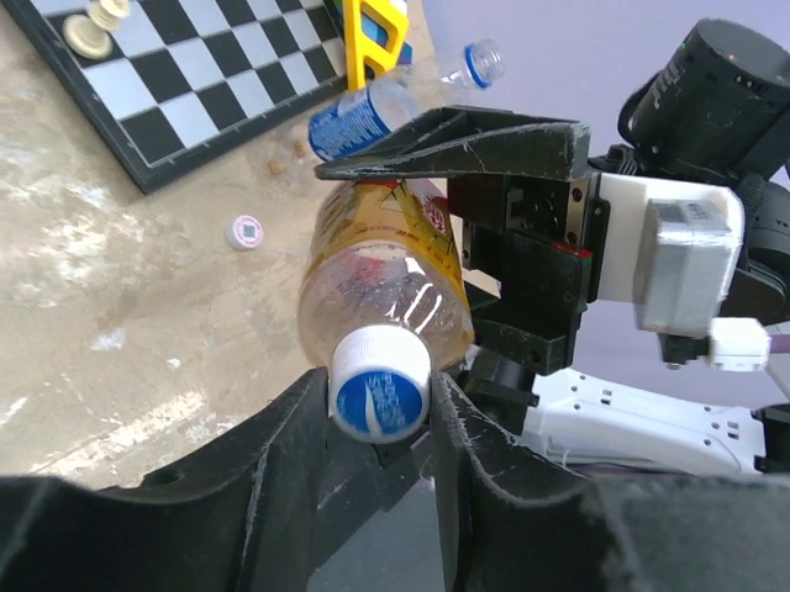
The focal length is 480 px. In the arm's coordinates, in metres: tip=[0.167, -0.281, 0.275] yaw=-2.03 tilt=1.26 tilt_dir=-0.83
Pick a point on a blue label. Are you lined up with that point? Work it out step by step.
Blue label: pixel (385, 394)
Where the gripper would land if lowered vertically: (86, 399)
Error right in the image ≈ -0.009 m, after correcting for the viewing angle (in raw pixels, the point is right of the landing spot)
Error up in the image ≈ -0.005 m
Image right, in the arm's axes = (cos(yaw), sin(yaw)) = (cos(-2.03), sin(-2.03)) = (-0.443, -0.896)
Image up, in the arm's axes = (-sin(yaw), cos(yaw)) = (0.896, -0.443)
Move = error right * image right + error up * image up = -0.009 * (-0.443, -0.896) + (-0.005) * (0.896, -0.443) = (0.000, 0.010) m
Target = tip + move = (0.167, -0.281) + (0.000, 0.010) = (0.167, -0.271) m
Length of the move = sqrt(0.000^2 + 0.010^2) = 0.010 m
Lined up (within 0.02 m)? 0.010 < 0.02, so yes
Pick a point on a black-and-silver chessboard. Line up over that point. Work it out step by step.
Black-and-silver chessboard: pixel (199, 77)
Where the gripper would land if lowered vertically: (86, 399)
Error right in the image ≈ 0.035 m
Error up in the image ≈ 0.255 m
Image right, in the arm's axes = (cos(yaw), sin(yaw)) = (cos(-2.03), sin(-2.03)) = (-0.443, -0.896)
Image up, in the arm's axes = (-sin(yaw), cos(yaw)) = (0.896, -0.443)
Move = error right * image right + error up * image up = 0.035 * (-0.443, -0.896) + 0.255 * (0.896, -0.443) = (0.213, -0.144) m
Target = tip + move = (0.167, -0.281) + (0.213, -0.144) = (0.380, -0.425) m
Length of the move = sqrt(0.213^2 + (-0.144)^2) = 0.257 m
Lined up already (within 0.02 m)? 0.257 >= 0.02, so no
